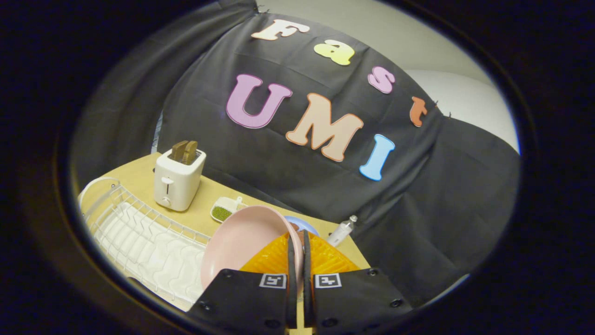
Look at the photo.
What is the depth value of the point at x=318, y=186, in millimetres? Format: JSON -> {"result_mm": 879}
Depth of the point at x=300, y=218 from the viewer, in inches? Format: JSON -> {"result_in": 30.2}
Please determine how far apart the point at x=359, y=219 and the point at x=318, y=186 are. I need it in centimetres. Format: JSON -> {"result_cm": 43.2}
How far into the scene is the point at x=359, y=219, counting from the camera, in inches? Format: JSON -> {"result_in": 38.3}
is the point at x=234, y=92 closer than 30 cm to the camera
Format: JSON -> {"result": false}
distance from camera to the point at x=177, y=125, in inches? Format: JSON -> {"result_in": 24.6}
